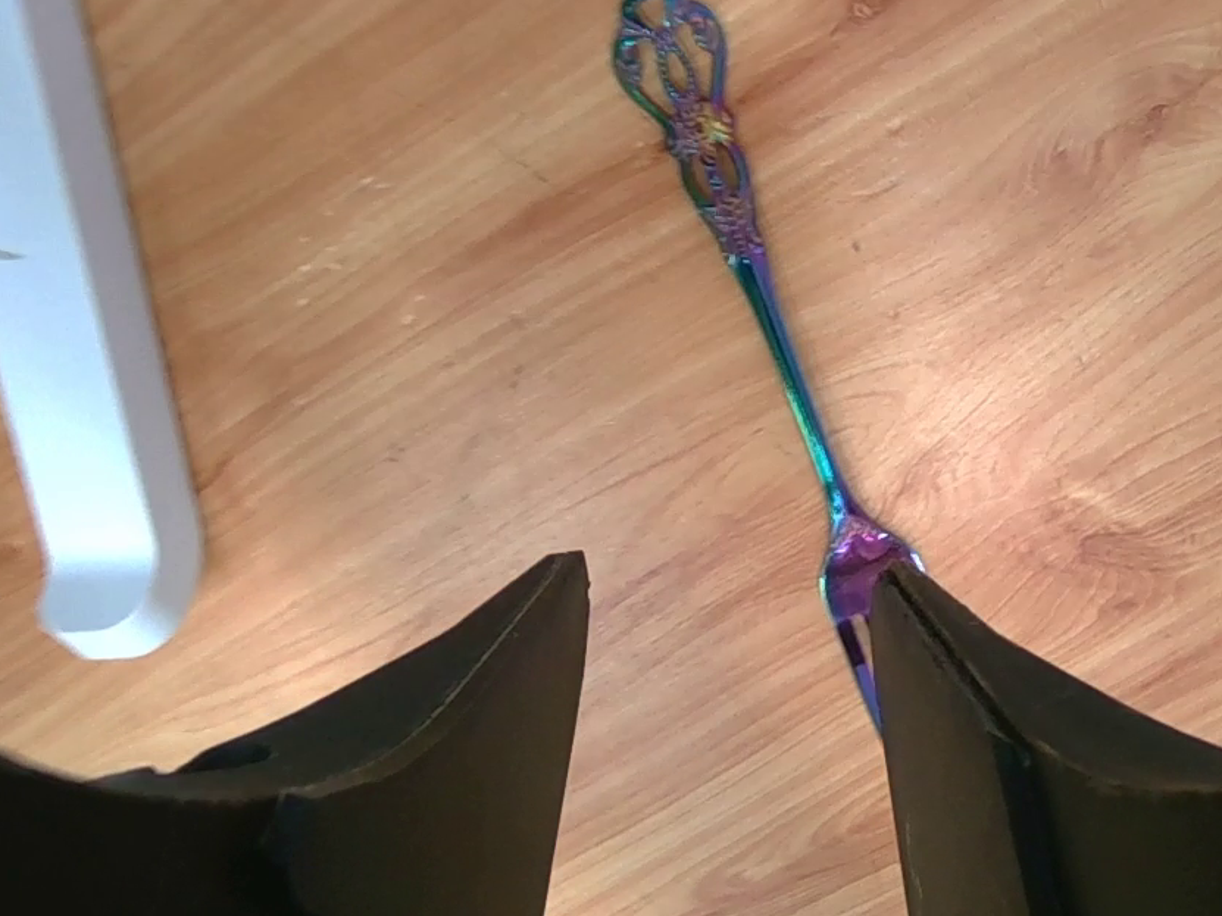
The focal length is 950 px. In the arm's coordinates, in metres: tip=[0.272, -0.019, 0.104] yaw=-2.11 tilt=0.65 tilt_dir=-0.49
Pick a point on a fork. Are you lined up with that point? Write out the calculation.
Fork: pixel (671, 40)
Spot straight below the gripper: (742, 449)
Error right in the picture ≈ -0.015 m
Error up in the picture ≈ 0.096 m
Picture right, in the arm's axes = (cos(yaw), sin(yaw)) = (cos(-2.11), sin(-2.11)) = (-0.513, -0.858)
Picture up, in the arm's axes = (-sin(yaw), cos(yaw)) = (0.858, -0.513)
Move = error right · picture right + error up · picture up = -0.015 · (-0.513, -0.858) + 0.096 · (0.858, -0.513) = (0.090, -0.036) m
New position = tip + move = (0.272, -0.019) + (0.090, -0.036) = (0.362, -0.055) m
Length of the move = √(0.090² + (-0.036)²) = 0.097 m
Lined up (within 0.02 m)? 0.097 ≥ 0.02, so no
